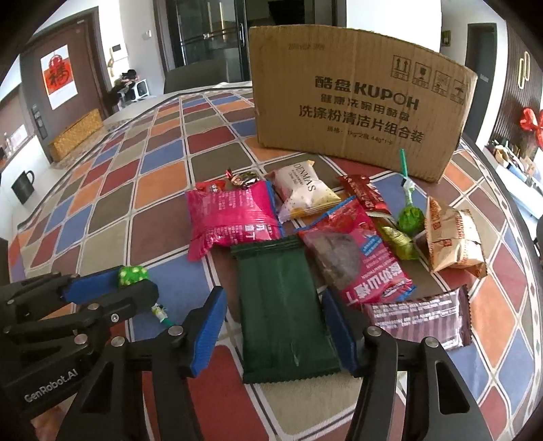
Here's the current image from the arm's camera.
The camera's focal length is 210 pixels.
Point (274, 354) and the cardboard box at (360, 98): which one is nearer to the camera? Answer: Point (274, 354) sits closer.
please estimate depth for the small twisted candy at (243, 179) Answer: 0.176 m.
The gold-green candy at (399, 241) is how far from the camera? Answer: About 0.126 m from the camera.
